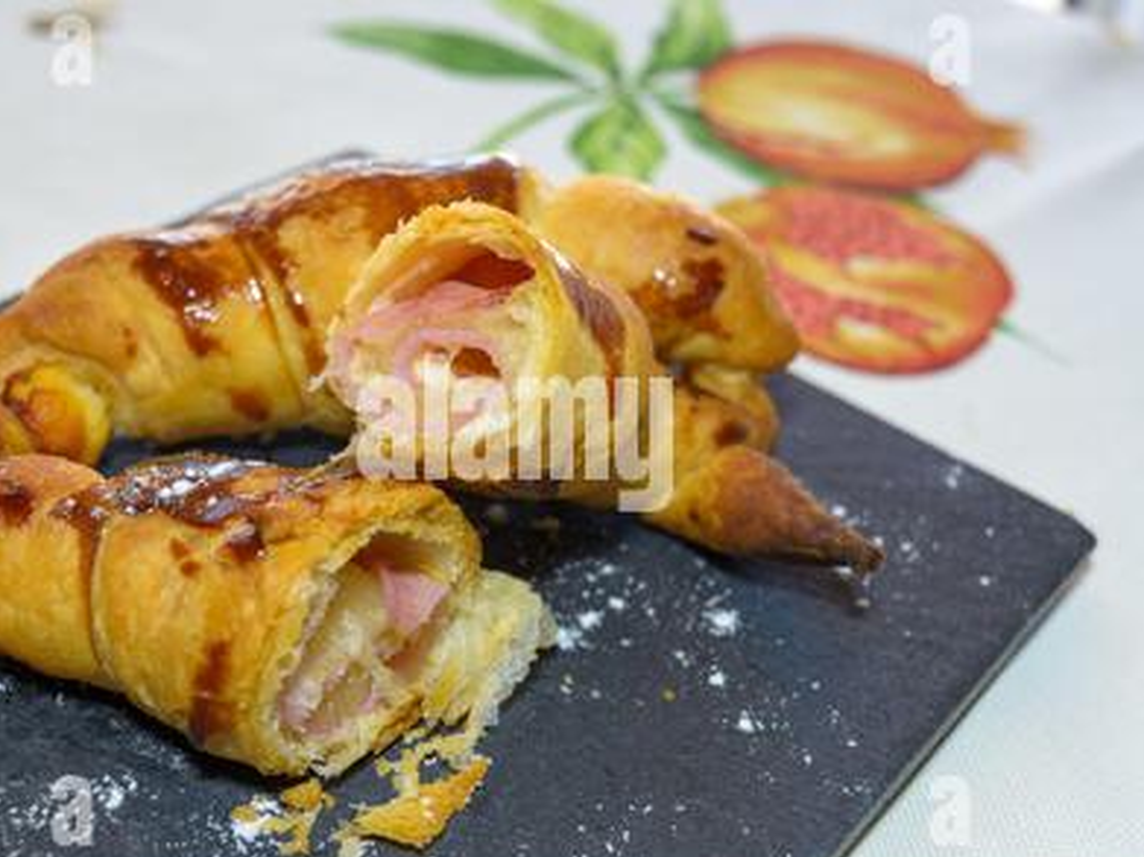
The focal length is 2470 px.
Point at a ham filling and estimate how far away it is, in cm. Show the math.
Position in the image: (364, 642)
Endpoints: (305, 732), (414, 565)
Span in the image = √((414 − 305)² + (732 − 565)²) = 199 px
Physical span ≈ 2.8 cm
Distance = focal length × physical span ÷ span in the image = 2470 × 2.8 ÷ 199 = 34.8 cm
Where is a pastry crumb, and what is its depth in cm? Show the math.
Position in the image: (416, 808)
Endpoints: (343, 846), (490, 764)
Span in the image = √((490 − 343)² + (846 − 764)²) = 168 px
Physical span ≈ 2.3 cm
Distance = focal length × physical span ÷ span in the image = 2470 × 2.3 ÷ 168 = 33.8 cm
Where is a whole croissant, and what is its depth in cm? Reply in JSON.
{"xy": [296, 282], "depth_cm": 37.2}
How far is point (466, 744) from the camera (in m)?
0.349
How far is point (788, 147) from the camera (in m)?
0.534
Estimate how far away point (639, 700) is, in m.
0.360
